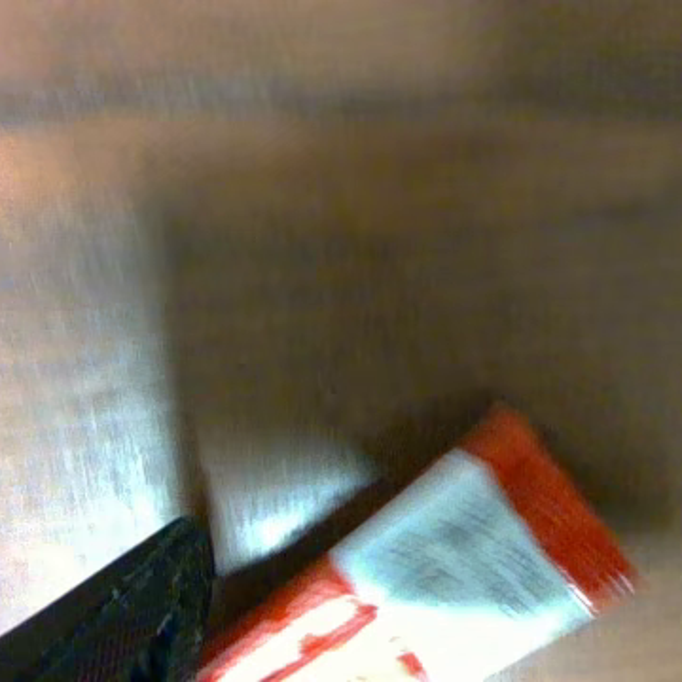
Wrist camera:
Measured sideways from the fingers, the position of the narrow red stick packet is 7 mm to the right.
